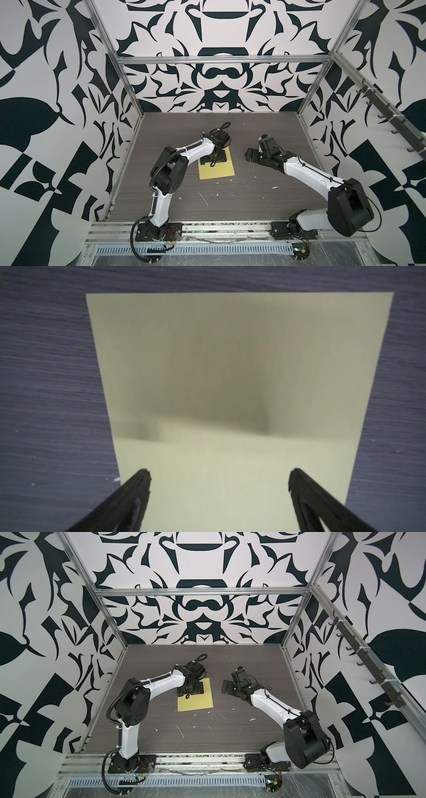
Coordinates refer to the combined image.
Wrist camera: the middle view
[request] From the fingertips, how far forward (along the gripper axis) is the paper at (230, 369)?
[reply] About 4.0 cm.
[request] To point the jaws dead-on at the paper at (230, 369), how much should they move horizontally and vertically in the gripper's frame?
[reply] About 1.1 cm right and 5.5 cm up.
